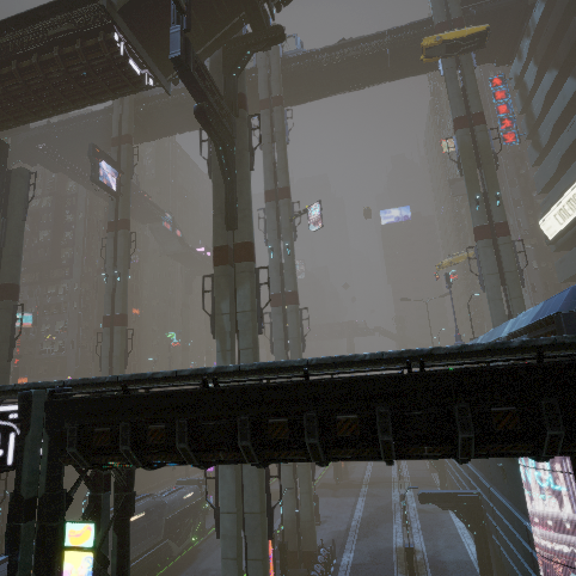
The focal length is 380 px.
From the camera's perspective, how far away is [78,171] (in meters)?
49.0

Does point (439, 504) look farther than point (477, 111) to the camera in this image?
No

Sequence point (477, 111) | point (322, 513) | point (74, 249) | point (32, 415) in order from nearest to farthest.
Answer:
point (32, 415) → point (477, 111) → point (322, 513) → point (74, 249)

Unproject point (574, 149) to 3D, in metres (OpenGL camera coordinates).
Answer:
(23.25, 11.14, -31.59)

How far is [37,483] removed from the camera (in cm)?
905

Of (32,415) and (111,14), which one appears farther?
(111,14)

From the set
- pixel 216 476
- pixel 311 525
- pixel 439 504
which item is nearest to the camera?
pixel 216 476

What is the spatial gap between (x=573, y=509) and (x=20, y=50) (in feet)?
98.0

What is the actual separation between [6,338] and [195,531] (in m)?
21.5

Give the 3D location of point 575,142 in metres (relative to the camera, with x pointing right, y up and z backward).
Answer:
(22.62, 11.36, -30.62)

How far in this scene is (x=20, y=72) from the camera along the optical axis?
65.8ft

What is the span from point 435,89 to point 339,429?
88.1 metres

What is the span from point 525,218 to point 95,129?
5473 centimetres

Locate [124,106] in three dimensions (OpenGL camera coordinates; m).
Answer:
(-16.41, 18.10, -39.07)

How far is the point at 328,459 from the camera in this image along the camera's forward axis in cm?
758

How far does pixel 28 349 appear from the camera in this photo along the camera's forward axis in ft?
199

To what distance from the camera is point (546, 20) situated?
3387 centimetres

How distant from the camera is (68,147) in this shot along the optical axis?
1789 inches

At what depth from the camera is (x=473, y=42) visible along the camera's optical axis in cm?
2728

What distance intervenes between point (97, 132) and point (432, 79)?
68842 millimetres

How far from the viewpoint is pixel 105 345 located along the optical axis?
1292 inches

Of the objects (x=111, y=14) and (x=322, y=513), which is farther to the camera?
(x=322, y=513)

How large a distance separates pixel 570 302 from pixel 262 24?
67.4 feet
